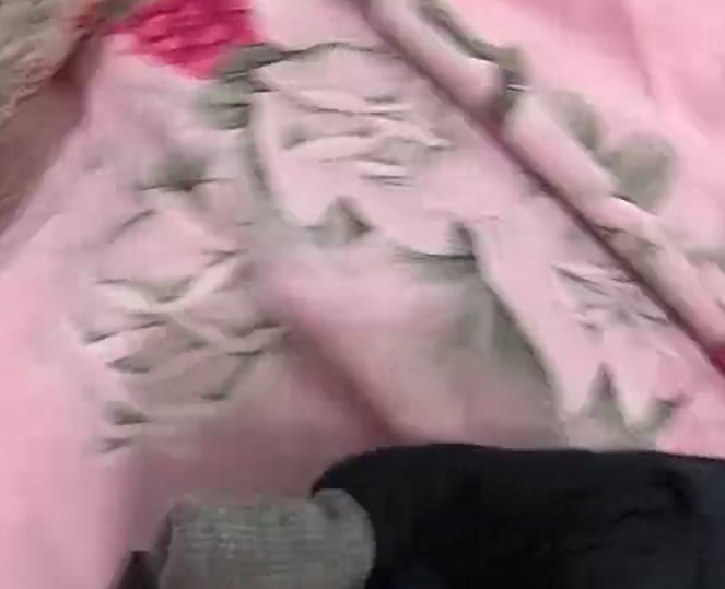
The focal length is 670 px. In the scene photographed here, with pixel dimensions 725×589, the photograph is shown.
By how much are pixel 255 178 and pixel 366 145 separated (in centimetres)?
3.3

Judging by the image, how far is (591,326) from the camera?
160 millimetres

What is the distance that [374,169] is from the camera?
18.0cm

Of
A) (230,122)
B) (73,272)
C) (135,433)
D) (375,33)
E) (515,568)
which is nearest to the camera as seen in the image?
(515,568)

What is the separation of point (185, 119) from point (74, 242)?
4.8cm

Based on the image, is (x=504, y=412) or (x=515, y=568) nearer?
(x=515, y=568)

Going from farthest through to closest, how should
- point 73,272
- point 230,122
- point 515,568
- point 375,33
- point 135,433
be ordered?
point 375,33
point 230,122
point 73,272
point 135,433
point 515,568

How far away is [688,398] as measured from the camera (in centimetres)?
15.1

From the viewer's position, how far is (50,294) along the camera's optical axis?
0.493 feet

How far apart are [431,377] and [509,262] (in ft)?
0.132

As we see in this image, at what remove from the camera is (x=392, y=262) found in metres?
0.164

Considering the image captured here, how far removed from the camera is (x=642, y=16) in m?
0.216

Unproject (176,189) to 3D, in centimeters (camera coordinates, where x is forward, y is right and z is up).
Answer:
(16.8, -4.7, 2.8)

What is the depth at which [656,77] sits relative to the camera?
213 mm

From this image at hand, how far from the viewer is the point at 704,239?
6.94 inches

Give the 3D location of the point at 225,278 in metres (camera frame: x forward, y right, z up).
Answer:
(0.155, -0.032, 0.004)

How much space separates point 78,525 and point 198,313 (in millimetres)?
55

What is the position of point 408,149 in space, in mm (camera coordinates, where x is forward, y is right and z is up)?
(185, 13, 41)

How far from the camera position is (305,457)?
0.442ft

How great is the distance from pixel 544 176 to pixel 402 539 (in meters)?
0.116

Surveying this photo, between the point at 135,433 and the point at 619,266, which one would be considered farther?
the point at 619,266

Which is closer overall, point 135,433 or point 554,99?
point 135,433

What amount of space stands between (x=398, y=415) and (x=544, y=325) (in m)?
0.044
